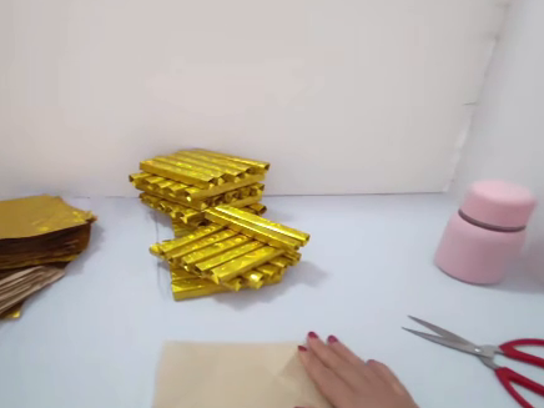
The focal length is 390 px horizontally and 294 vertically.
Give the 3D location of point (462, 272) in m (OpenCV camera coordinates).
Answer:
(0.231, 0.106, 0.544)

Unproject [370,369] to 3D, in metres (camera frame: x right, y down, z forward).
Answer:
(0.081, 0.186, 0.388)

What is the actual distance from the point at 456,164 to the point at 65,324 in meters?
0.695

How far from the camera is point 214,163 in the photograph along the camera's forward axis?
0.567 meters

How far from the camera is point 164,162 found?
57.1 cm

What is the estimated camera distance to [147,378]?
383 mm

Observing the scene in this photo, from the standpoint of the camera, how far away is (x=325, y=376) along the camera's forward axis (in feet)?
1.217

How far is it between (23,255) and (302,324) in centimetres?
35.0

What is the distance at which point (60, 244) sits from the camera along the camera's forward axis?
1.653 ft

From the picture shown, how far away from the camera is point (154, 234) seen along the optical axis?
0.585 meters

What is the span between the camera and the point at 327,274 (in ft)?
1.794

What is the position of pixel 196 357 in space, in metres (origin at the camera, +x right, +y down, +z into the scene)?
(-0.073, 0.187, 0.392)

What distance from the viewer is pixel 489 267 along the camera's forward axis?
0.532 metres

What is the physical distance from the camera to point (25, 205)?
546 millimetres
